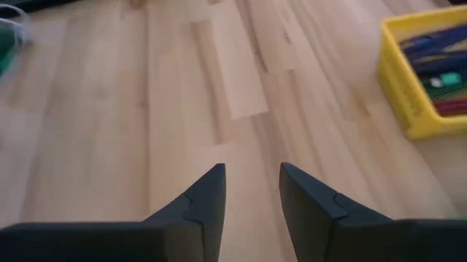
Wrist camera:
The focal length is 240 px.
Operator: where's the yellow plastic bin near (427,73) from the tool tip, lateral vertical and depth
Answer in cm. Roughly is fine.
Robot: Right by 17 centimetres, up by 3 centimetres, forward by 12 centimetres.
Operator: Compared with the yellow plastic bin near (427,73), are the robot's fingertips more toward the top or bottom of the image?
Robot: Bottom.
